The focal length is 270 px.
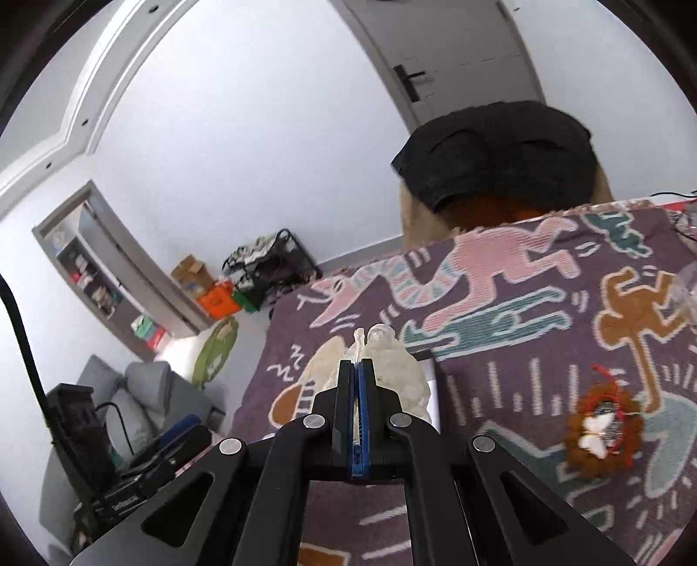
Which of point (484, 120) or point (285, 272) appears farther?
point (285, 272)

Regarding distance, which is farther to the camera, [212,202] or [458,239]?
[212,202]

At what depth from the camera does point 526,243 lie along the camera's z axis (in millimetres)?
326

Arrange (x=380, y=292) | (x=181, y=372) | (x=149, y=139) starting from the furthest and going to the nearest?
1. (x=181, y=372)
2. (x=149, y=139)
3. (x=380, y=292)

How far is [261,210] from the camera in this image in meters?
1.76

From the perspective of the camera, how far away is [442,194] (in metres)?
0.47

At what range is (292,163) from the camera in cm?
149.2

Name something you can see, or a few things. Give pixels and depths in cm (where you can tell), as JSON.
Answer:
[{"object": "pale gauzy pouch", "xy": [391, 369], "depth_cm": 13.5}, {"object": "red-brown wreath-like ornament", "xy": [604, 428]}]

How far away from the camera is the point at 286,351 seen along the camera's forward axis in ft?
1.43

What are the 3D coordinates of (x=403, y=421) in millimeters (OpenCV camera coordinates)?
(15, 38, 76)

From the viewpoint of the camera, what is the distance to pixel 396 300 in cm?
39.9

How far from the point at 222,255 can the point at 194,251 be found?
1.089 ft

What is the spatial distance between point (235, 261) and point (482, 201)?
1781 mm

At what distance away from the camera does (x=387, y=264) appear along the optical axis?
0.43 metres

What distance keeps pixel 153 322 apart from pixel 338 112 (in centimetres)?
334.3

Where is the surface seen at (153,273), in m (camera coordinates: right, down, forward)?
(-1.974, -0.264, 2.124)

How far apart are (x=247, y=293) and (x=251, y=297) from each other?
45mm

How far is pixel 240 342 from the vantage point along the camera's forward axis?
2.02 metres
